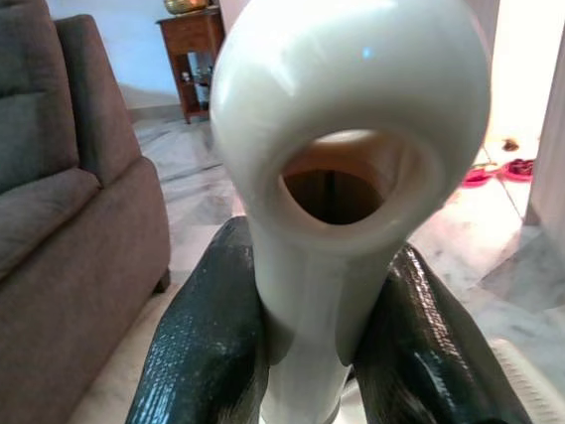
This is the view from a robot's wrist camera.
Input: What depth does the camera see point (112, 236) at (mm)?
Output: 936 millimetres.
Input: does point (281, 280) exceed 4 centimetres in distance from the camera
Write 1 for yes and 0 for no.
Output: 1
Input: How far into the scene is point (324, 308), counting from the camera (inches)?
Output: 2.5 inches.
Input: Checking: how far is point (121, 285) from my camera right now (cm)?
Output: 97.7 centimetres.
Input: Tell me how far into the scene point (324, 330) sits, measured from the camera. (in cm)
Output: 6.7 centimetres.
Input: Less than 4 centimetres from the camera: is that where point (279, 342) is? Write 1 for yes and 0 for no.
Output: 0
